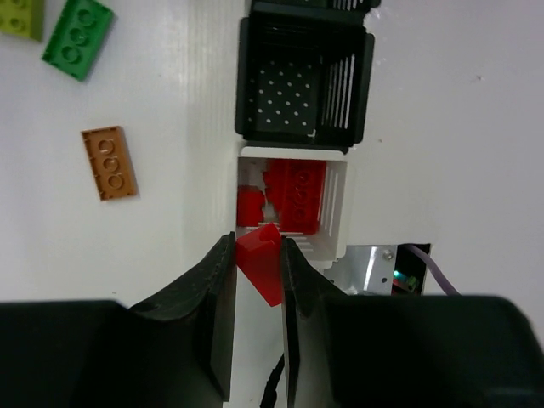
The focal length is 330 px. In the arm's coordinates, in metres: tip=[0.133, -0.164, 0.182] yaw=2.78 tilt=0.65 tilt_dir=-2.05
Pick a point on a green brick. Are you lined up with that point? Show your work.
Green brick: pixel (83, 23)
Going straight down, the gripper lands at: (260, 245)
Gap right in the picture ≈ -0.133 m
Gap up in the picture ≈ 0.137 m
Picture right, in the arm's axes = (cos(yaw), sin(yaw)) = (cos(2.78), sin(2.78)) = (-0.935, 0.354)
Picture up, in the arm's axes = (-sin(yaw), cos(yaw)) = (-0.354, -0.935)
Move = gap right × picture right + gap up × picture up = -0.133 × (-0.935, 0.354) + 0.137 × (-0.354, -0.935) = (0.076, -0.175) m
Target = tip + move = (0.133, -0.164) + (0.076, -0.175) = (0.209, -0.339) m
Distance to move = √(0.076² + (-0.175)²) = 0.191 m
Lined up (within 0.02 m)? 0.191 ≥ 0.02, so no
